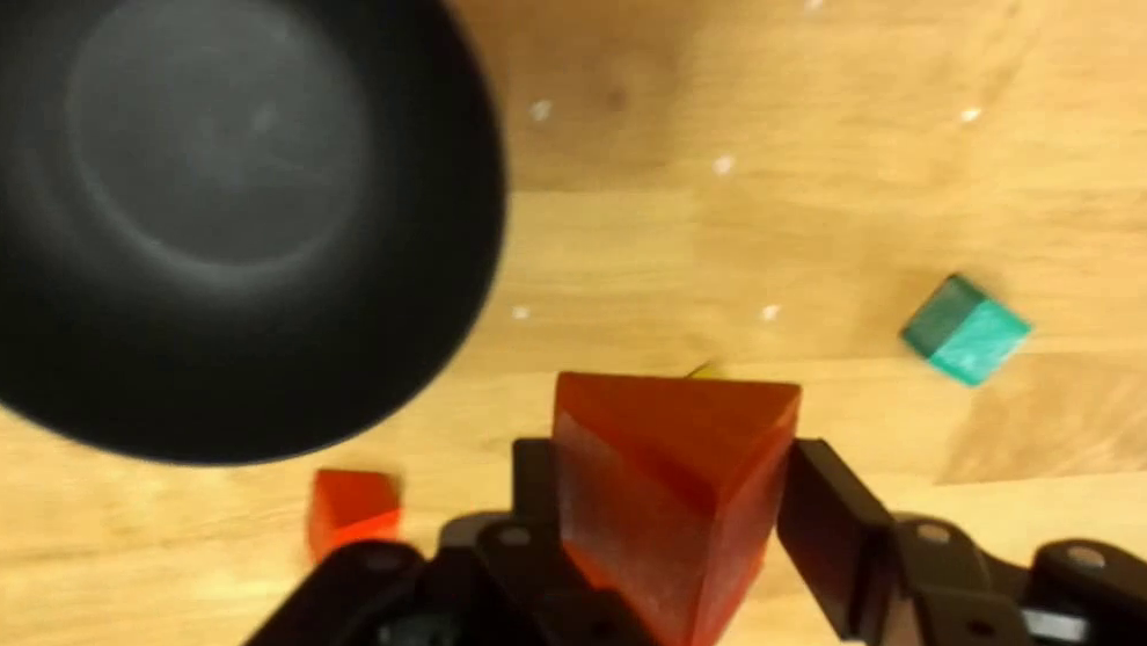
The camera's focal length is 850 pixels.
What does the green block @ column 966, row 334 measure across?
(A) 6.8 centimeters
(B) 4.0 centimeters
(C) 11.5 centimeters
(B) 4.0 centimeters
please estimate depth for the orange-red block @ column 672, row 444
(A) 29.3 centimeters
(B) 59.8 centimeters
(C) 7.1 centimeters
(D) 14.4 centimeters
(D) 14.4 centimeters
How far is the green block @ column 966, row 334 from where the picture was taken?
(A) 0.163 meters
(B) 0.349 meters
(B) 0.349 meters
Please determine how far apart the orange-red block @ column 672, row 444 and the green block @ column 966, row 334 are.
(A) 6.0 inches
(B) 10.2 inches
(B) 10.2 inches
